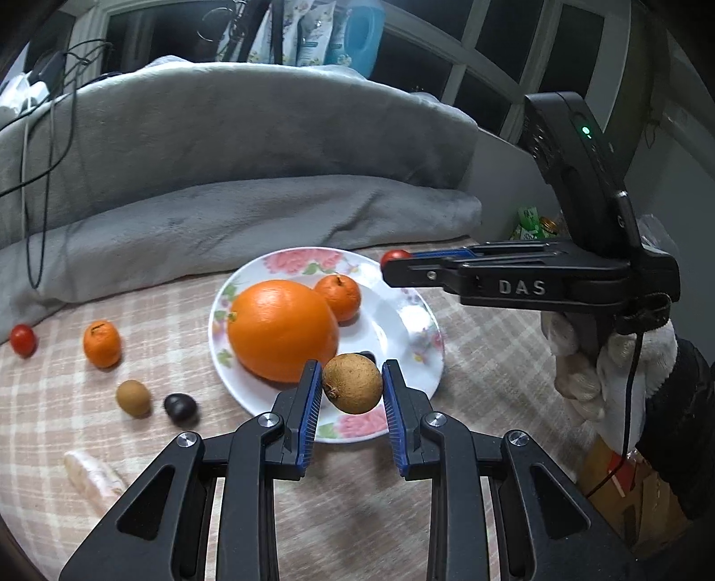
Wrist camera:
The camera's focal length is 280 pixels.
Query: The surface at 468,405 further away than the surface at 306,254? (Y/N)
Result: N
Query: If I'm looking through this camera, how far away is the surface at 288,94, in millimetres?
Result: ~210mm
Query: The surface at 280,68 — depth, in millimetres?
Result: ~192mm
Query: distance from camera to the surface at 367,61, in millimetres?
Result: ~443mm
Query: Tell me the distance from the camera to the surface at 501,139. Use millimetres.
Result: ~401mm
